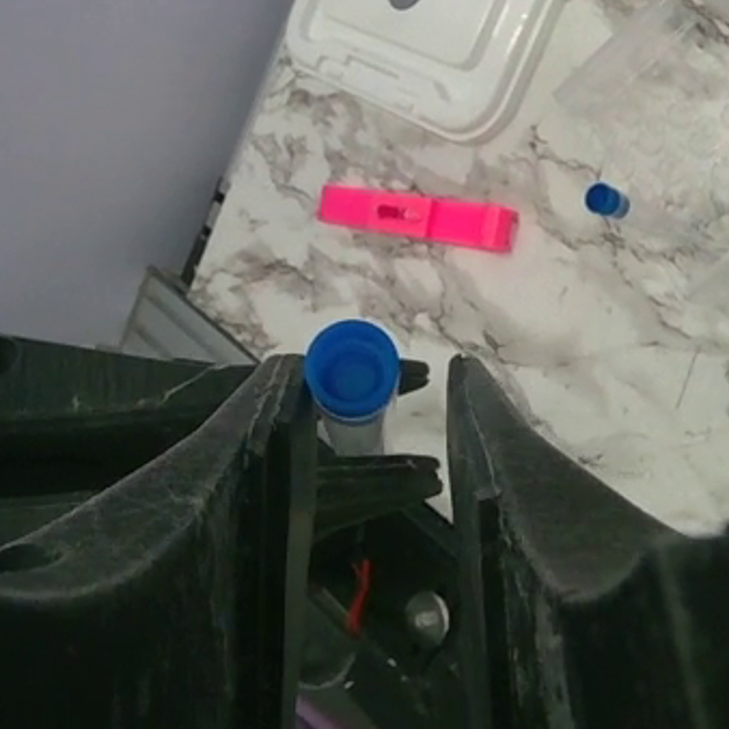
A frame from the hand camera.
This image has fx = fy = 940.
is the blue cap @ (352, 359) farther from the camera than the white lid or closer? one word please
Closer.
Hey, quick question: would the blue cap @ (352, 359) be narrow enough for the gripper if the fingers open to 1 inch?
Yep.
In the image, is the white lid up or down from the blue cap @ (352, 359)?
Up.
